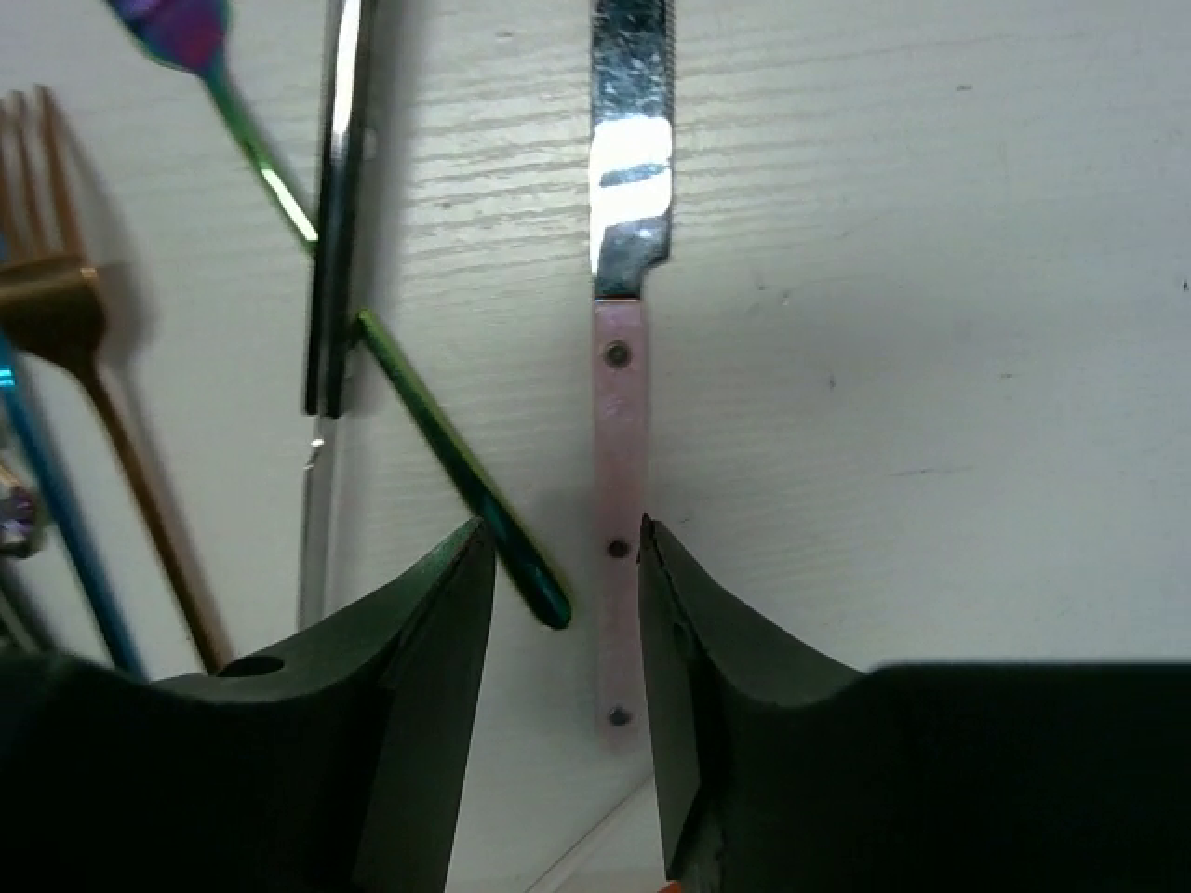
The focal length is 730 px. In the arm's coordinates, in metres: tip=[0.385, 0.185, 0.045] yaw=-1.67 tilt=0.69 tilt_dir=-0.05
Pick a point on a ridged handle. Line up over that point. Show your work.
Ridged handle: pixel (618, 333)
Going straight down, the gripper lands at: (575, 500)
Gap right in the picture ≈ 0.010 m
Gap up in the picture ≈ 0.041 m
Picture right, in the arm's axes = (cos(yaw), sin(yaw)) = (cos(-1.67), sin(-1.67)) = (-0.099, -0.995)
Picture up, in the arm's axes = (-sin(yaw), cos(yaw)) = (0.995, -0.099)
Move = gap right × picture right + gap up × picture up = 0.010 × (-0.099, -0.995) + 0.041 × (0.995, -0.099) = (0.040, -0.014) m
New position = tip + move = (0.385, 0.185) + (0.040, -0.014) = (0.425, 0.171) m
Distance to move = √(0.040² + (-0.014)²) = 0.042 m
Already lined up (within 0.02 m)? 0.042 ≥ 0.02, so no
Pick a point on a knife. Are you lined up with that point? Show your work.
Knife: pixel (629, 168)
Going straight down, the gripper lands at: (575, 500)
Gap right in the picture ≈ 0.012 m
Gap up in the picture ≈ 0.077 m
Picture right, in the arm's axes = (cos(yaw), sin(yaw)) = (cos(-1.67), sin(-1.67)) = (-0.099, -0.995)
Picture up, in the arm's axes = (-sin(yaw), cos(yaw)) = (0.995, -0.099)
Move = gap right × picture right + gap up × picture up = 0.012 × (-0.099, -0.995) + 0.077 × (0.995, -0.099) = (0.075, -0.020) m
New position = tip + move = (0.385, 0.185) + (0.075, -0.020) = (0.460, 0.165) m
Distance to move = √(0.075² + (-0.020)²) = 0.078 m
Lined up (within 0.02 m)? 0.078 ≥ 0.02, so no
